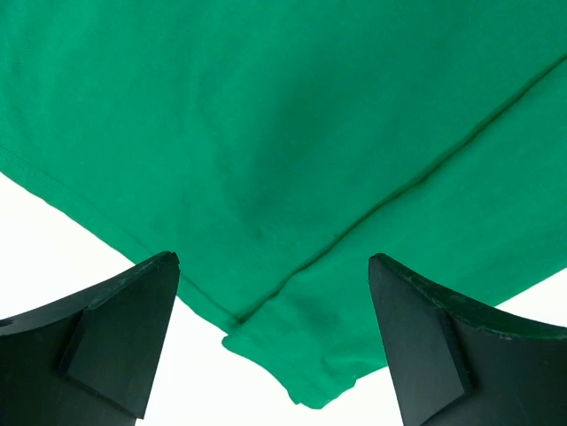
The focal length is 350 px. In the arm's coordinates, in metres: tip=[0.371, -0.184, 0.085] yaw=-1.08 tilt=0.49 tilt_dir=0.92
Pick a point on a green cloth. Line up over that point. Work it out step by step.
Green cloth: pixel (278, 142)
Where the gripper would land: (299, 200)
Error right in the image ≈ -0.012 m
Error up in the image ≈ 0.033 m
Image right, in the arm's axes = (cos(yaw), sin(yaw)) = (cos(-1.08), sin(-1.08)) = (0.471, -0.882)
Image up, in the arm's axes = (-sin(yaw), cos(yaw)) = (0.882, 0.471)
Move = error right × image right + error up × image up = -0.012 × (0.471, -0.882) + 0.033 × (0.882, 0.471) = (0.023, 0.026) m
Goal = tip + move = (0.371, -0.184) + (0.023, 0.026) = (0.394, -0.158) m
Length of the move = √(0.023² + 0.026²) = 0.035 m
Already lined up (within 0.02 m)? 0.035 ≥ 0.02, so no
